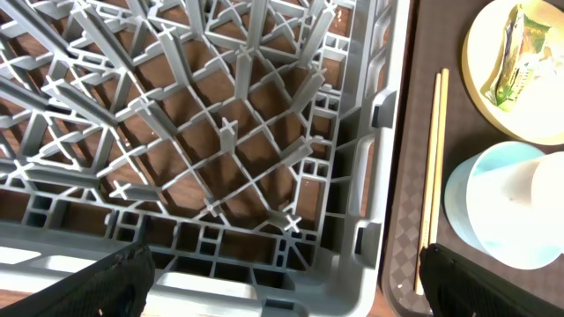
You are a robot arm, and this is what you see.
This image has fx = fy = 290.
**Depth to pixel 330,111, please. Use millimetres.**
287

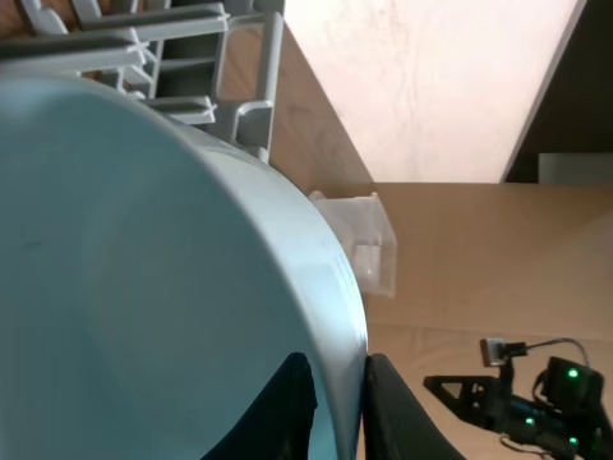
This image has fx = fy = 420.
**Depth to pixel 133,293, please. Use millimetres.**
162

